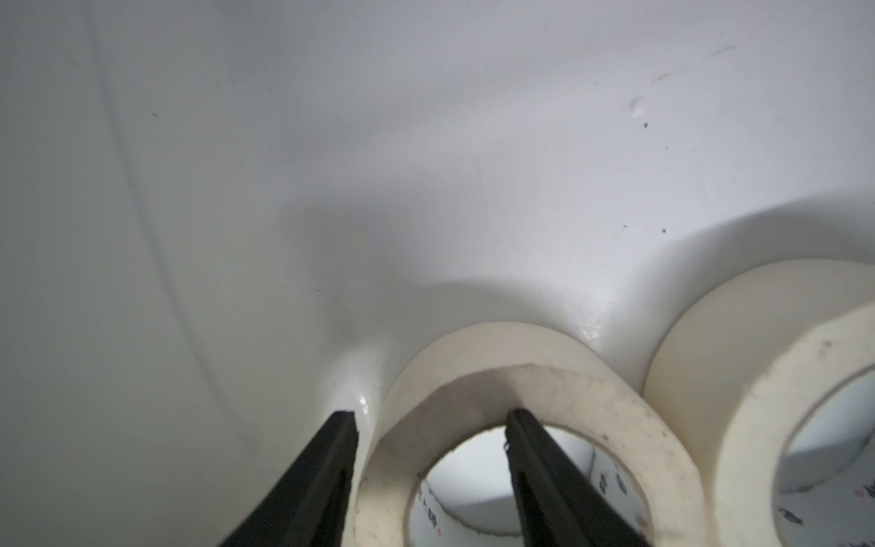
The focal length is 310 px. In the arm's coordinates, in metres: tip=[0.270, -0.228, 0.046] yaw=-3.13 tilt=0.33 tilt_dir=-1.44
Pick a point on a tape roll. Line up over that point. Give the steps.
Tape roll: pixel (496, 367)
Going straight down, the gripper lands at: (431, 430)
Error right in the image ≈ 0.019 m
Error up in the image ≈ 0.021 m
Image right, in the arm's axes = (cos(yaw), sin(yaw)) = (cos(-3.13), sin(-3.13)) = (-1.000, -0.012)
Image up, in the arm's axes = (-sin(yaw), cos(yaw)) = (0.012, -1.000)
Move = error right * image right + error up * image up = 0.019 * (-1.000, -0.012) + 0.021 * (0.012, -1.000) = (-0.019, -0.021) m
New position = tip + move = (0.270, -0.228) + (-0.019, -0.021) = (0.251, -0.249) m
Length of the move = sqrt((-0.019)^2 + (-0.021)^2) = 0.028 m
Lined up before moving (within 0.02 m)? 0.028 >= 0.02, so no
